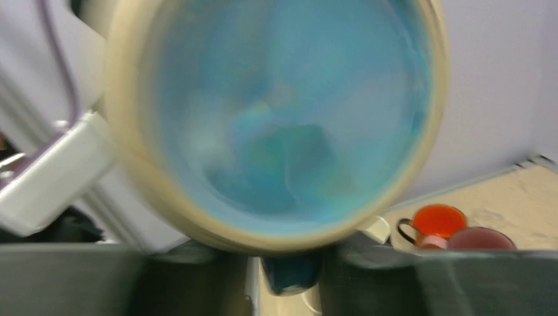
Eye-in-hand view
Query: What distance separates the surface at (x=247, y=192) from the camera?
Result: about 8.3 centimeters
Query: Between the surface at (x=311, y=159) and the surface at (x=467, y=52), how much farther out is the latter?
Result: about 49.3 centimeters
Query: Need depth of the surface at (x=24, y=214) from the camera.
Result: about 30.6 centimeters
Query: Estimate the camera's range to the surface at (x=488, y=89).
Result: about 62.3 centimeters
